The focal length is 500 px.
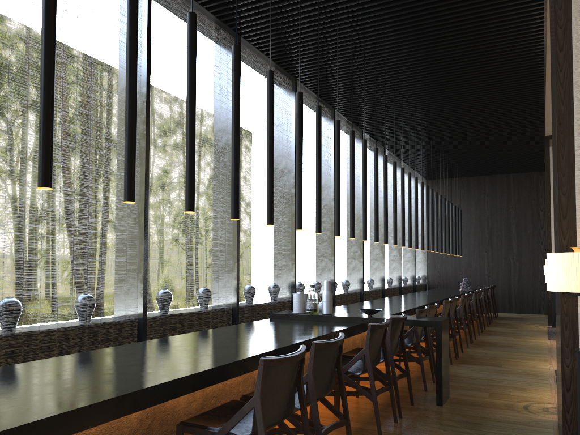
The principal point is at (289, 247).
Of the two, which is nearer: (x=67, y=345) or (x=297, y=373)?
(x=297, y=373)

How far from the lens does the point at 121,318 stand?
4224 millimetres

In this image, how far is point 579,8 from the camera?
3.04 meters

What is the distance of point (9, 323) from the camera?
334 cm

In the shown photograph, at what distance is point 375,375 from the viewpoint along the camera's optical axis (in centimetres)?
411

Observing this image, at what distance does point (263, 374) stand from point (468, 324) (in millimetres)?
6795

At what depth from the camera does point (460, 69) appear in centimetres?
680

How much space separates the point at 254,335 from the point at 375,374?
1.05 metres

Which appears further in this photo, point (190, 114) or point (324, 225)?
point (324, 225)

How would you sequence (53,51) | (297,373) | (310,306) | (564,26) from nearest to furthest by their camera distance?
1. (53,51)
2. (297,373)
3. (564,26)
4. (310,306)

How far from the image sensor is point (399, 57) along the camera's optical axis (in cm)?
644

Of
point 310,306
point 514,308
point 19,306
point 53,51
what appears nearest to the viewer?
point 53,51

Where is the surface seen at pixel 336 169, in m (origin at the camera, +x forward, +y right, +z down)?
(5.40, 0.50, -0.83)

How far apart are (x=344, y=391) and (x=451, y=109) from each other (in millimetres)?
6729

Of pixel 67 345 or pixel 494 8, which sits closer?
pixel 67 345

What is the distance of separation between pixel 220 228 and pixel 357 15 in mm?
2786

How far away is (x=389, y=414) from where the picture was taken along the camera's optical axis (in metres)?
4.23

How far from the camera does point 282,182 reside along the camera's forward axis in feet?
23.6

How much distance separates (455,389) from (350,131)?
10.0 ft

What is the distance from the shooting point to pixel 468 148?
443 inches

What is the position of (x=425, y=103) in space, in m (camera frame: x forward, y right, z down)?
(8.22, 2.22, -2.35)

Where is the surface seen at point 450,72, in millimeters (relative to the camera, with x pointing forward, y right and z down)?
(6951, 2226, -2426)

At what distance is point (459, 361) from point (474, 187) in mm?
9103
